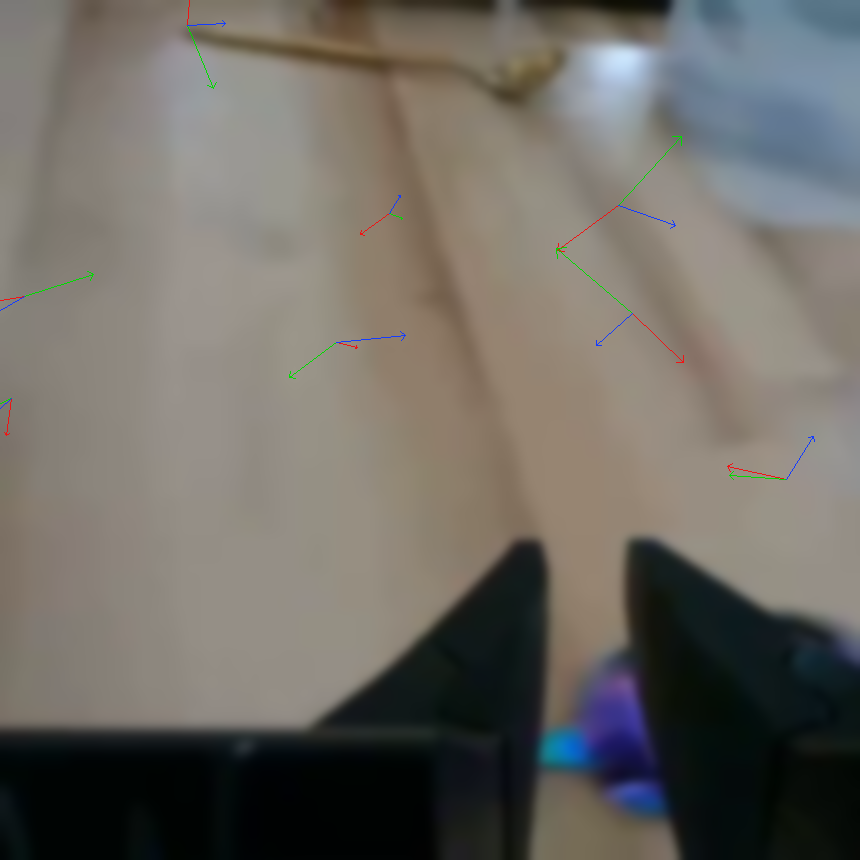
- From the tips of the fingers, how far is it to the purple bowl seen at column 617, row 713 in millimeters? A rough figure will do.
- roughly 76 millimeters
